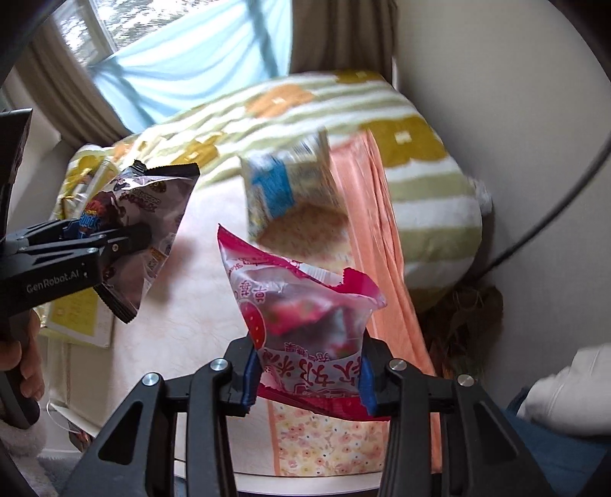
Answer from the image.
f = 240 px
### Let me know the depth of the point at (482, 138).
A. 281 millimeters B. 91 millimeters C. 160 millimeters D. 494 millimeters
D. 494 millimeters

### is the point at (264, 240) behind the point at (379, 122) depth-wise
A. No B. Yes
A. No

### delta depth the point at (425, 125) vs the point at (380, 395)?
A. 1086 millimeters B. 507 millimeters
B. 507 millimeters

